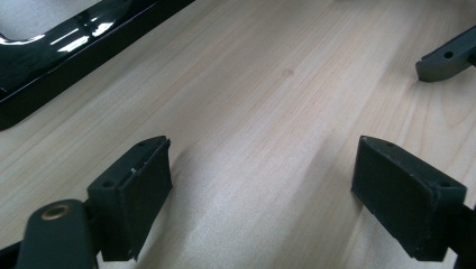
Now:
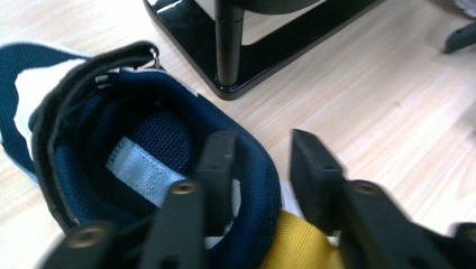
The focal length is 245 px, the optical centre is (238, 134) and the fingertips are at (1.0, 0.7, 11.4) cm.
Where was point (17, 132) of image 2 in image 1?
out of view
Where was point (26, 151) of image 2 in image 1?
out of view
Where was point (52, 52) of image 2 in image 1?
out of view
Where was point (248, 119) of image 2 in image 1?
[31, 153]
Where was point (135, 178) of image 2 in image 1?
out of view
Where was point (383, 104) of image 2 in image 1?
[267, 77]
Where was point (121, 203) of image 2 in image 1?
out of view
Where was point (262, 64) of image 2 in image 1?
[44, 64]
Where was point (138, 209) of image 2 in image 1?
out of view
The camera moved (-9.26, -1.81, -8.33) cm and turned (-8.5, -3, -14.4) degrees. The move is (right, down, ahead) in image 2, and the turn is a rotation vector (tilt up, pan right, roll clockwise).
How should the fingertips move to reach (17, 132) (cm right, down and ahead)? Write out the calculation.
In image 1: out of view, so can't triangulate
Depth: about 17.0 cm
Right of the camera: about -15.6 cm
Down from the camera: about -0.1 cm
Offset = (right, down, depth) - fingertips = (-15.6, -0.1, 17.0) - (1.0, 0.7, 11.4) = (-16.6, -0.8, 5.6) cm
Between the fingers? no
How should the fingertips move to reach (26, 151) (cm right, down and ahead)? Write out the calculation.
In image 1: out of view, so can't triangulate
Depth: about 16.6 cm
Right of the camera: about -14.6 cm
Down from the camera: about 1.2 cm
Offset = (right, down, depth) - fingertips = (-14.6, 1.2, 16.6) - (1.0, 0.7, 11.4) = (-15.6, 0.5, 5.2) cm
Between the fingers? no
